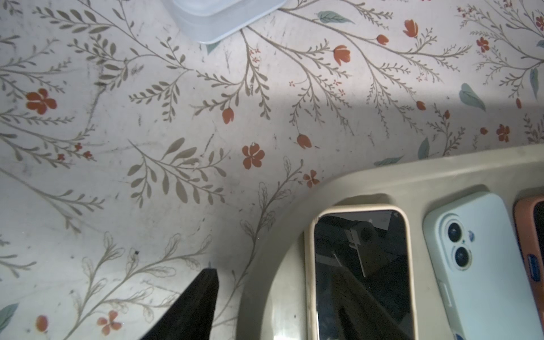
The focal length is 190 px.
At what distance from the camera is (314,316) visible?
0.118 m

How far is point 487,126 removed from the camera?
6.88 inches

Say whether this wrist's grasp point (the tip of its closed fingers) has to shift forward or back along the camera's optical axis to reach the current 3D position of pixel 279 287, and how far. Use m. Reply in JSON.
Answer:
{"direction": "forward", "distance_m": 0.034}

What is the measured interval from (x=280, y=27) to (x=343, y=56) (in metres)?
0.054

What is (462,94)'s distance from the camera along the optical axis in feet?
0.565

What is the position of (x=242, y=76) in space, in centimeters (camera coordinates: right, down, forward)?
(-2.1, -6.3, 13.6)

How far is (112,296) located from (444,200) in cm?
24.2

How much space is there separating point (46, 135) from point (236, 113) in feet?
0.365

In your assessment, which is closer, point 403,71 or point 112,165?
point 112,165

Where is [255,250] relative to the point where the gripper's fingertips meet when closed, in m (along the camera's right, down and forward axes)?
(-0.011, 0.001, 0.033)

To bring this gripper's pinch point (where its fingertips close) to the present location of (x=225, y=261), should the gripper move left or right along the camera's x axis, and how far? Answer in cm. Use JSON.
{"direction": "left", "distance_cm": 3.0}

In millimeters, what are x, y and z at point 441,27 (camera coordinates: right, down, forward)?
(154, -121, 173)

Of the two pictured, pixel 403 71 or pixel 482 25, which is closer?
pixel 403 71

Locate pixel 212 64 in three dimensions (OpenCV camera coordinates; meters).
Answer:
(-0.041, -0.069, 0.133)

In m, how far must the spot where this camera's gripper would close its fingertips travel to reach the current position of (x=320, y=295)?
0.045

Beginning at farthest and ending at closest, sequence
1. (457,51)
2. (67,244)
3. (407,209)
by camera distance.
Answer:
(457,51), (407,209), (67,244)

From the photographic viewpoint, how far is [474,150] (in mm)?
169

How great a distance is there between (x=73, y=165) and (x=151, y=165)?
0.138 feet

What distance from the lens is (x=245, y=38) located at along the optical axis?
0.139 meters

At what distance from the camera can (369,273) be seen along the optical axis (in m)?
0.126

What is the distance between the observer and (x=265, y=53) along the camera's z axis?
0.141 meters

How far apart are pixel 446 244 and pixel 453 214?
0.072ft

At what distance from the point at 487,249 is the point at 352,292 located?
6.56 inches

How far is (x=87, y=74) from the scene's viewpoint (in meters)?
0.118

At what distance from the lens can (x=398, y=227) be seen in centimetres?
13.3

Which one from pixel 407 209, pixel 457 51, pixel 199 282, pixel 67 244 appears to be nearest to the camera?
pixel 199 282

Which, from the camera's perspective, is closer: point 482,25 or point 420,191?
point 420,191
